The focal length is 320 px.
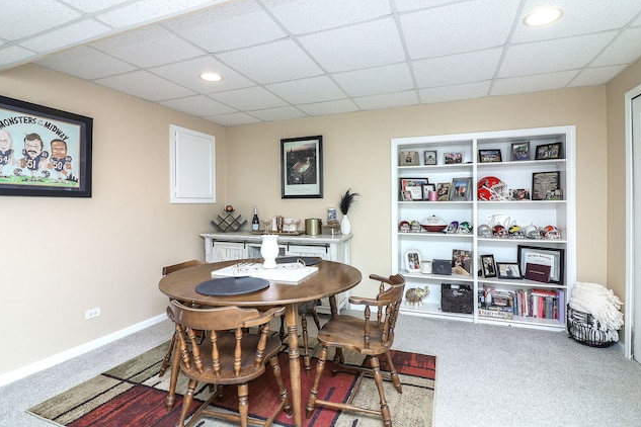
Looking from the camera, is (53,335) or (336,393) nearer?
(336,393)

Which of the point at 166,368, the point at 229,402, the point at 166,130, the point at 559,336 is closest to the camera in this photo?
the point at 229,402

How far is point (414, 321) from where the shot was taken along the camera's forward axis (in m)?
3.52

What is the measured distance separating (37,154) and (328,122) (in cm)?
290

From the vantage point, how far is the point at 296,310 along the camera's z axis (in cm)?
180

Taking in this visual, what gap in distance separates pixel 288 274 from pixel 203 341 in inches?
30.9

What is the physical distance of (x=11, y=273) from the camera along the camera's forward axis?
2420mm

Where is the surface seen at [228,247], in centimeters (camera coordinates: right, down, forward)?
(-116, 43, 403)

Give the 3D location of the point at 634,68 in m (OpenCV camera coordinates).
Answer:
(2.55, -1.18, 2.59)

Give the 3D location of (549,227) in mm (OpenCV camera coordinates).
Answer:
(2416, 143, 3362)

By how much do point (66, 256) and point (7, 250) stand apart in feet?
1.33

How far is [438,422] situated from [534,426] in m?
0.54

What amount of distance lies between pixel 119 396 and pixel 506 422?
247cm

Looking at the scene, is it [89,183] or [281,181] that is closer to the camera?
[89,183]

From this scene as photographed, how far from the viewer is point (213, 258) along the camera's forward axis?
13.6 feet

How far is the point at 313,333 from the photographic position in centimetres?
322

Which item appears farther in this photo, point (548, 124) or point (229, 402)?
point (548, 124)

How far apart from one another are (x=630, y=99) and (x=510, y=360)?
2404 millimetres

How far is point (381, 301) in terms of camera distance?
1801mm

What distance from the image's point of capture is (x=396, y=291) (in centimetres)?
187

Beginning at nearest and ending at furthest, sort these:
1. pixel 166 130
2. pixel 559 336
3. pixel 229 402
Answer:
pixel 229 402 < pixel 559 336 < pixel 166 130

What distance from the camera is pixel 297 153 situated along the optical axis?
13.9 feet

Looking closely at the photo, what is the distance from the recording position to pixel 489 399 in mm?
2105
